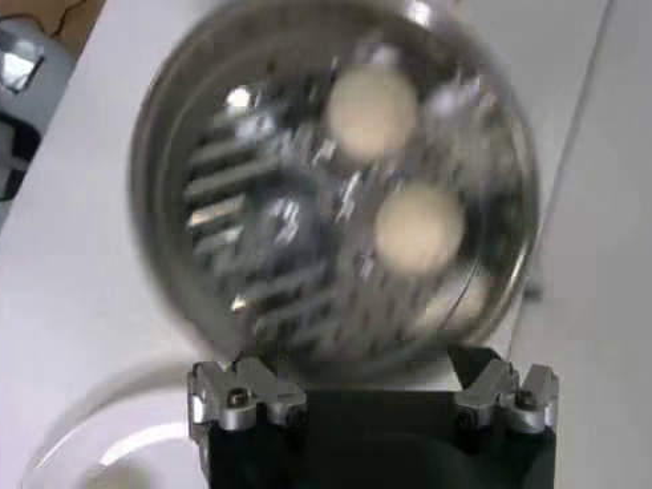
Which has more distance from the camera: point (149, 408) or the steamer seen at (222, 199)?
point (149, 408)
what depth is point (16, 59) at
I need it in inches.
38.2 inches
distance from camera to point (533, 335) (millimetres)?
540 millimetres
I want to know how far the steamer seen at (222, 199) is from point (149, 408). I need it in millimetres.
246 millimetres
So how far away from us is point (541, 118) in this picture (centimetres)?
58.2 centimetres
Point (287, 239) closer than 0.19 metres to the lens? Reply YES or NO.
NO
